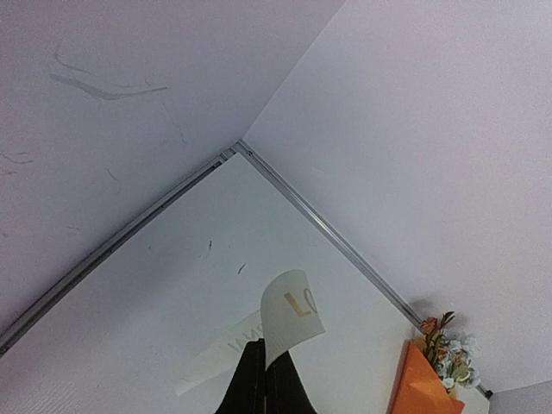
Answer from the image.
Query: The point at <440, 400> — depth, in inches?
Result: around 17.5 in
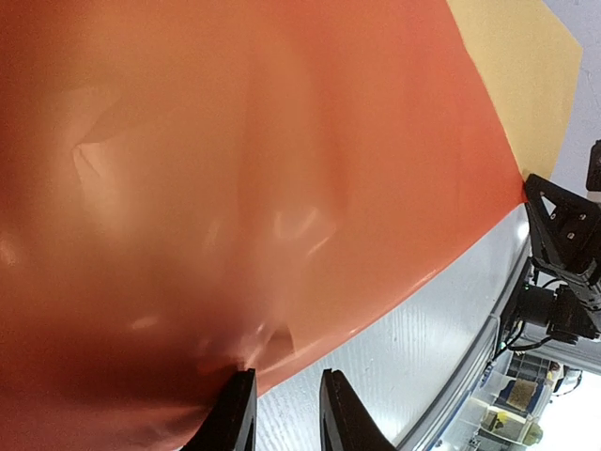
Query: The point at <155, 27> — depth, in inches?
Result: around 2.5 in
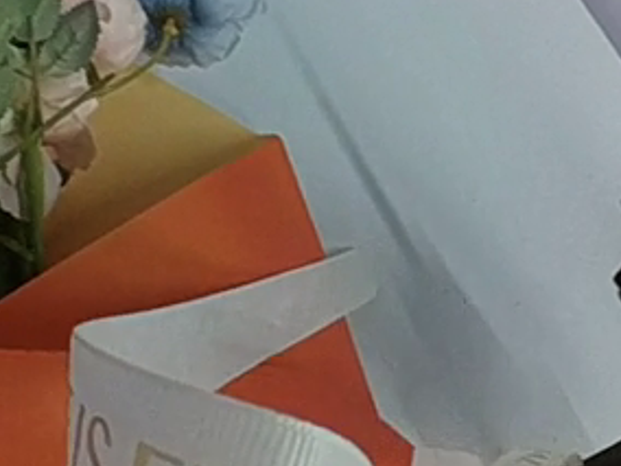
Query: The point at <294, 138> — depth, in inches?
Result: around 14.3 in
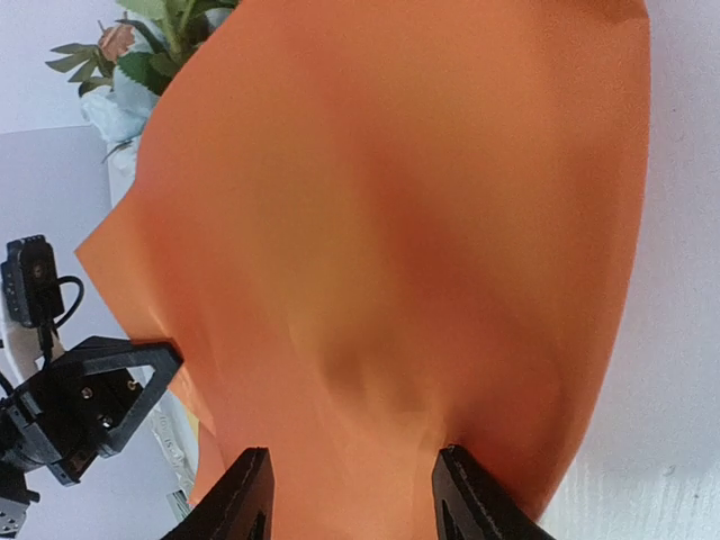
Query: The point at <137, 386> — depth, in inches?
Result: around 8.6 in
